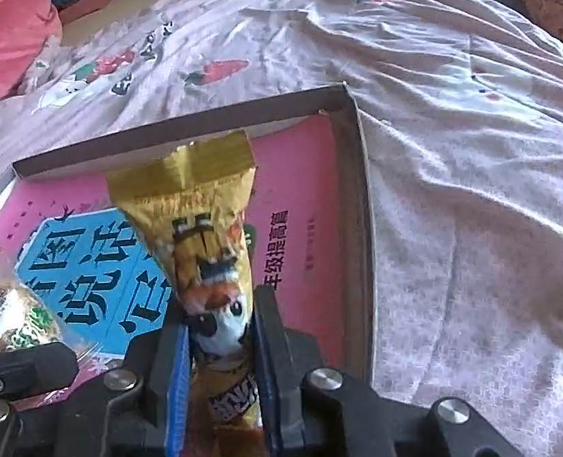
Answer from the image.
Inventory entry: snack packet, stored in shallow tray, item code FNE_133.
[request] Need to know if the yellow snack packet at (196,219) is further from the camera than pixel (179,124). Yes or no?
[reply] no
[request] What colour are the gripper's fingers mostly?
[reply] Mostly black
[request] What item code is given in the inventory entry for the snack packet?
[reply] FNE_133
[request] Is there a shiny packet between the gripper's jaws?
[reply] Yes, there is.
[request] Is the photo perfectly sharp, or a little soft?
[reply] A little soft
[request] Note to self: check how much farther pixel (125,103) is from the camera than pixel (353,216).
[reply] In this image, pixel (125,103) is behind pixel (353,216) by roughly 0.226 m.
